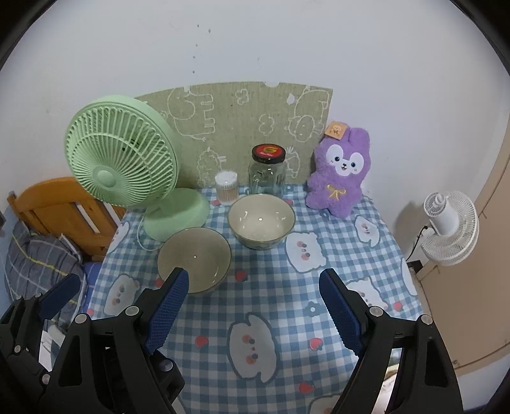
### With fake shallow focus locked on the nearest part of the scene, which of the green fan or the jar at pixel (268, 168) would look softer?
the jar

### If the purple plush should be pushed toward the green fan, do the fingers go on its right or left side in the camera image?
right

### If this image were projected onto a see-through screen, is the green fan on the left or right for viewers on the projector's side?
left

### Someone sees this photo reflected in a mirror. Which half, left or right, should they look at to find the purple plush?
left

